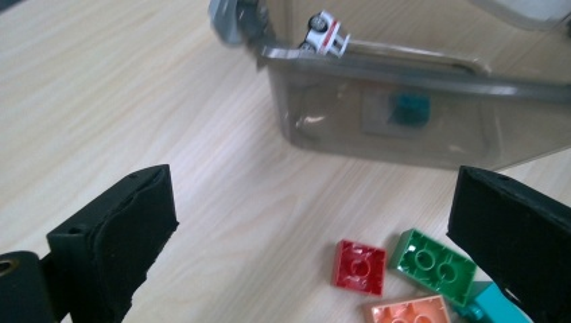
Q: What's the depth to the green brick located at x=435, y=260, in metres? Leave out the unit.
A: 0.210
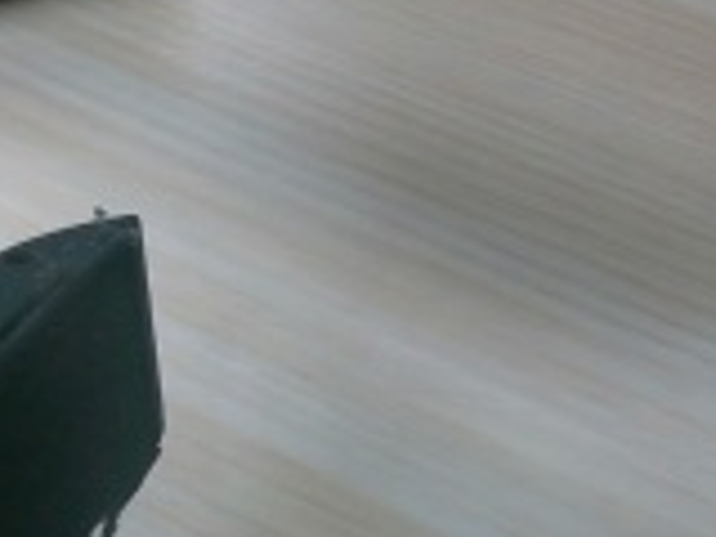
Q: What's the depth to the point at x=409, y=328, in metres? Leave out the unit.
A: 0.124
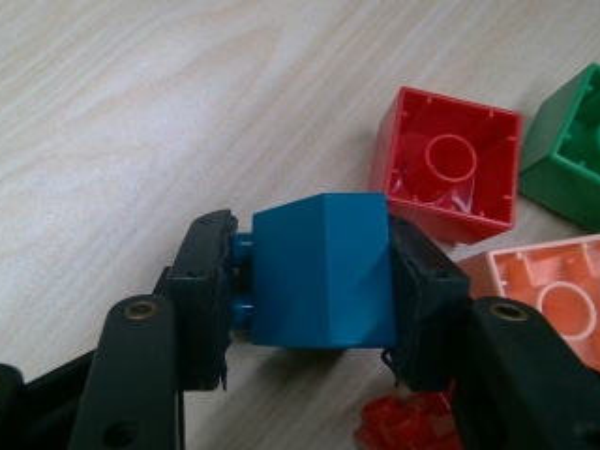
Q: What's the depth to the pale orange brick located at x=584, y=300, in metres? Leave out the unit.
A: 0.098
